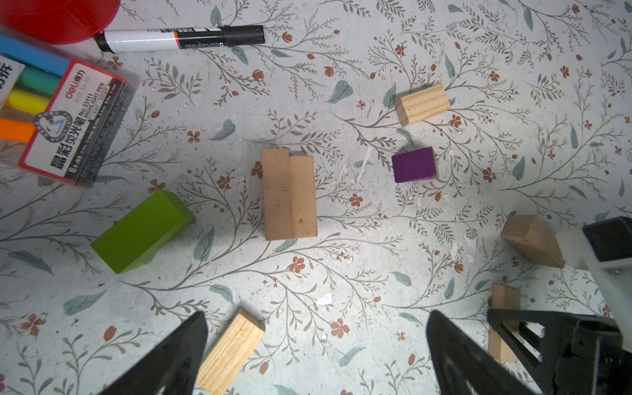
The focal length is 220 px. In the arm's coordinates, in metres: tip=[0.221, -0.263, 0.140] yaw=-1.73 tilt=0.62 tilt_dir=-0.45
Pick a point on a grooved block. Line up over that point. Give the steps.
Grooved block: at (227, 358)
Spot straight below the gripper: (287, 270)
Error right in the image ~ -0.052 m
Error up in the image ~ -0.064 m
Image right, in the arm's axes = (cos(yaw), sin(yaw)) = (cos(-1.73), sin(-1.73)) = (-0.159, -0.987)
Image up, in the arm's axes = (-sin(yaw), cos(yaw)) = (0.987, -0.159)
Move = error right * image right + error up * image up = -0.052 * (-0.159, -0.987) + (-0.064) * (0.987, -0.159) = (-0.055, 0.061) m
New position = tip + move = (0.221, -0.263) + (-0.055, 0.061) = (0.166, -0.202) m
Length of the move = sqrt((-0.055)**2 + 0.061**2) = 0.082 m
Lined up to begin with (within 0.02 m)? 0.082 >= 0.02, so no
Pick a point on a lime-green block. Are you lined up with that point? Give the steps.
Lime-green block: at (130, 243)
Spot straight below the gripper: (287, 270)
Error right in the image ~ -0.124 m
Error up in the image ~ 0.029 m
Image right, in the arm's axes = (cos(yaw), sin(yaw)) = (cos(-1.73), sin(-1.73)) = (-0.159, -0.987)
Image up, in the arm's axes = (-sin(yaw), cos(yaw)) = (0.987, -0.159)
Move = error right * image right + error up * image up = -0.124 * (-0.159, -0.987) + 0.029 * (0.987, -0.159) = (0.048, 0.118) m
New position = tip + move = (0.221, -0.263) + (0.048, 0.118) = (0.269, -0.145) m
Length of the move = sqrt(0.048**2 + 0.118**2) = 0.127 m
Lined up (within 0.02 m)? 0.127 >= 0.02, so no
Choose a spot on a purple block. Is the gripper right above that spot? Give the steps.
Purple block: at (415, 163)
Spot straight below the gripper: (287, 270)
Error right in the image ~ 0.134 m
Error up in the image ~ 0.103 m
Image right, in the arm's axes = (cos(yaw), sin(yaw)) = (cos(-1.73), sin(-1.73)) = (-0.159, -0.987)
Image up, in the arm's axes = (-sin(yaw), cos(yaw)) = (0.987, -0.159)
Move = error right * image right + error up * image up = 0.134 * (-0.159, -0.987) + 0.103 * (0.987, -0.159) = (0.080, -0.149) m
New position = tip + move = (0.221, -0.263) + (0.080, -0.149) = (0.301, -0.412) m
Length of the move = sqrt(0.080**2 + (-0.149)**2) = 0.169 m
Lined up (within 0.02 m)? 0.169 >= 0.02, so no
